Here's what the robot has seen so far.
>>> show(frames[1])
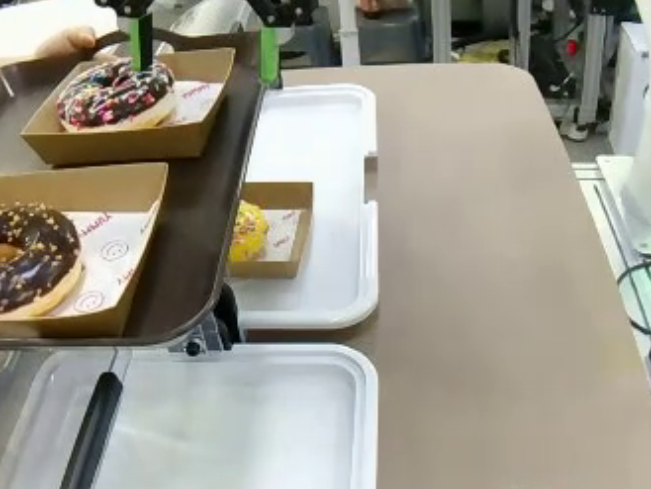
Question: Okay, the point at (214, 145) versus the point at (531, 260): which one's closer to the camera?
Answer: the point at (214, 145)

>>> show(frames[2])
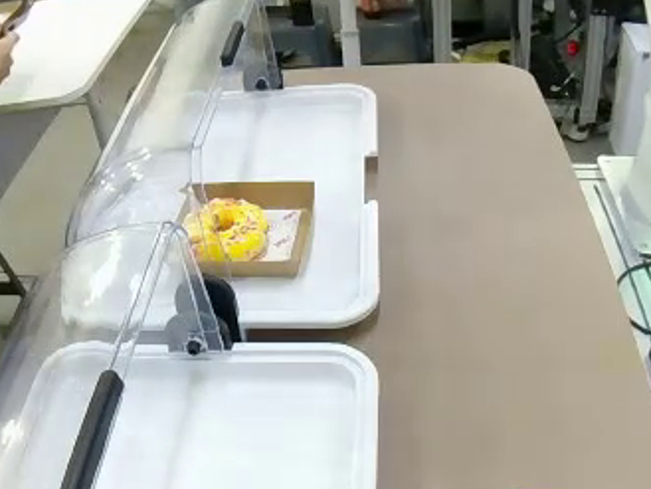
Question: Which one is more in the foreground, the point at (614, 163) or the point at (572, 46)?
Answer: the point at (614, 163)

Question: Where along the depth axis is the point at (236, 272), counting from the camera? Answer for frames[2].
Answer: 0.694 metres

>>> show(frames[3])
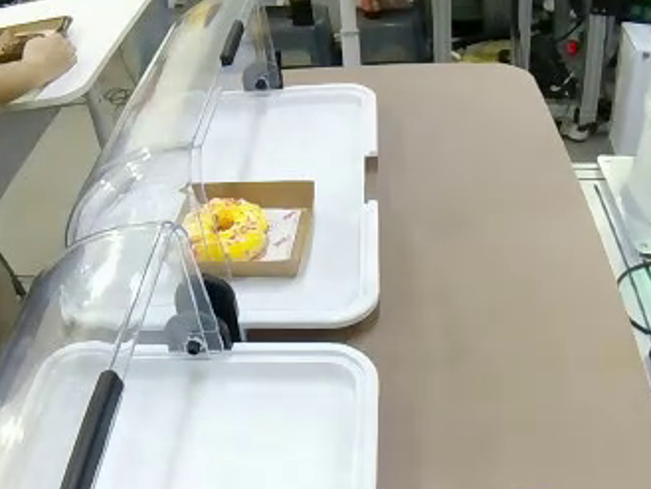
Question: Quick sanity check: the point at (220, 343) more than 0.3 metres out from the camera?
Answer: yep

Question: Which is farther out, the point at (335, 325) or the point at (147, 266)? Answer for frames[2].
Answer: the point at (335, 325)

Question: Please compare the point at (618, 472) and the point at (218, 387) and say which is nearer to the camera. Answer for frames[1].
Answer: the point at (618, 472)

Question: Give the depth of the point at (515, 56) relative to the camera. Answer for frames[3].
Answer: 2.212 metres

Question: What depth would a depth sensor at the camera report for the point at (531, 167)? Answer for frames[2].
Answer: 0.841 metres

